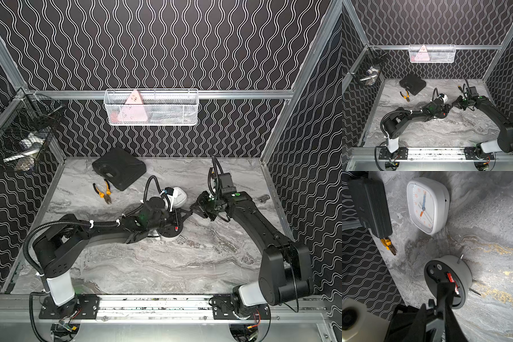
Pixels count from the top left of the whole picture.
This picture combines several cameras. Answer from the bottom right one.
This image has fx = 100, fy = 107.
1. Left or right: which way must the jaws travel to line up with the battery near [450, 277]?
Right
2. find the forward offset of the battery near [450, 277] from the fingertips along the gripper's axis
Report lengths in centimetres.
9.5 cm
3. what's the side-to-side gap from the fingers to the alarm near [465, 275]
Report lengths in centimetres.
Right 6.0 cm
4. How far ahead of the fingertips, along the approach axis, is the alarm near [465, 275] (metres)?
0.097 m
